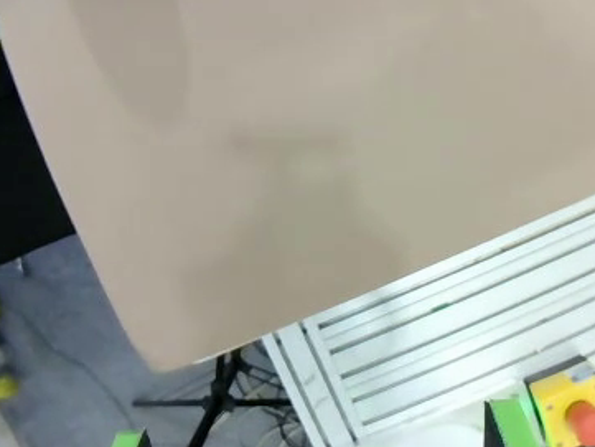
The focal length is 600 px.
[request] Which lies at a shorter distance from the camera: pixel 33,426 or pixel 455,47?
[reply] pixel 455,47
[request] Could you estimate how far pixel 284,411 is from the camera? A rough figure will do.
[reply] about 56 inches
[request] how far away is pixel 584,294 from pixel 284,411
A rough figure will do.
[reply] about 39 inches
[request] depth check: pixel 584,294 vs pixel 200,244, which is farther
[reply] pixel 584,294
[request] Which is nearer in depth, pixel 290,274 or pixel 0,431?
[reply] pixel 290,274
